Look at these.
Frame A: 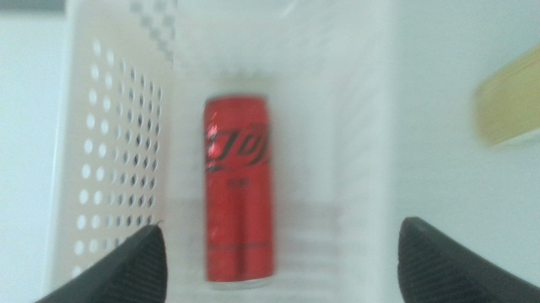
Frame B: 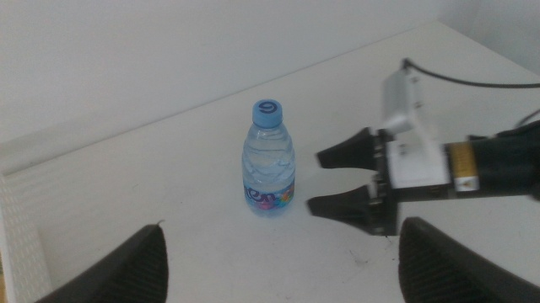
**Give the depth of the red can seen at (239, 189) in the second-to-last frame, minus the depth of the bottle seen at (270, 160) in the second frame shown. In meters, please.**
-0.156

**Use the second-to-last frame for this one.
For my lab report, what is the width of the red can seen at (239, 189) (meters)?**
0.047

